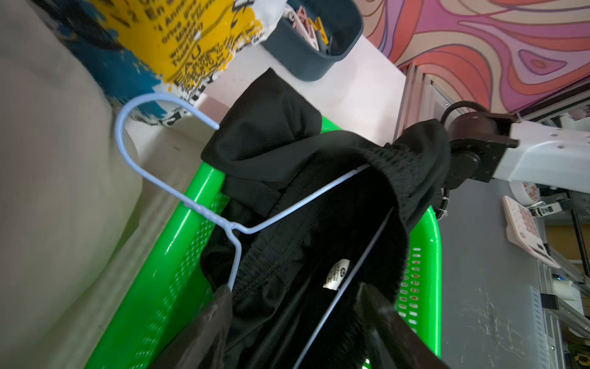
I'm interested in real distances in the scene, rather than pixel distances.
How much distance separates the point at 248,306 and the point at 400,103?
457 mm

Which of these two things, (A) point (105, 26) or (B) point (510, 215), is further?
(B) point (510, 215)

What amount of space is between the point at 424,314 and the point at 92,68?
12.83 inches

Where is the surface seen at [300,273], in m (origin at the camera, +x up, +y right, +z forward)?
(-0.094, 0.005, 0.224)

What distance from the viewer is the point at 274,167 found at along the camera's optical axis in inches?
7.02

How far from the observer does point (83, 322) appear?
0.561 feet

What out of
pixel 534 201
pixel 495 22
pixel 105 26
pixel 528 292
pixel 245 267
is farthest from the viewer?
pixel 534 201

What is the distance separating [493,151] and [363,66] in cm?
27.4

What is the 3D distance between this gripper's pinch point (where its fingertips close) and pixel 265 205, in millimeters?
101

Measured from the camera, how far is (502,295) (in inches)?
16.53

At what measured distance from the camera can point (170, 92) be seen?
13.2 centimetres

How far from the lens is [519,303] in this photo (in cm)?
43.6

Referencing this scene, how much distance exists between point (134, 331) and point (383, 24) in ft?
2.044

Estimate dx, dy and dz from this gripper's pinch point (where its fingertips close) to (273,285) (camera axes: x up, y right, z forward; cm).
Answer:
(-4.7, -2.3, 11.2)

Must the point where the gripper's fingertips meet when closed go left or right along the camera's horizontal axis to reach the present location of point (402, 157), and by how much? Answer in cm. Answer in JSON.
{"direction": "right", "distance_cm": 8.7}

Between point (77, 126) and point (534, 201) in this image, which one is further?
point (534, 201)

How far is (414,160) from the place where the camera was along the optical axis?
17.0cm

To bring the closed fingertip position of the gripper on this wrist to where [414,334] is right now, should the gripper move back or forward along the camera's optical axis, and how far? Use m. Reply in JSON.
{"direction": "back", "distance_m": 0.030}

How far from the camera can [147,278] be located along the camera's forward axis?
126 mm

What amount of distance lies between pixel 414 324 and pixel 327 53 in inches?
15.47

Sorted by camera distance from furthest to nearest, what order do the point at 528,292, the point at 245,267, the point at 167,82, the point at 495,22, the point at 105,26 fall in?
the point at 528,292
the point at 495,22
the point at 245,267
the point at 167,82
the point at 105,26

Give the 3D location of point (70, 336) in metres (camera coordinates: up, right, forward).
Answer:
(-0.117, -0.183, 0.166)

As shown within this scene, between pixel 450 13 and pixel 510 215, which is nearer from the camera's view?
pixel 450 13

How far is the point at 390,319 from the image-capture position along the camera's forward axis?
7.1cm

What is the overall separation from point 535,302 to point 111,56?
2.615 feet

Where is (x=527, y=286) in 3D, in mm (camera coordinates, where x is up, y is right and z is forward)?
(-223, 524, 466)

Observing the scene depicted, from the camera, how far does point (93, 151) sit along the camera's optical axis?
0.109m
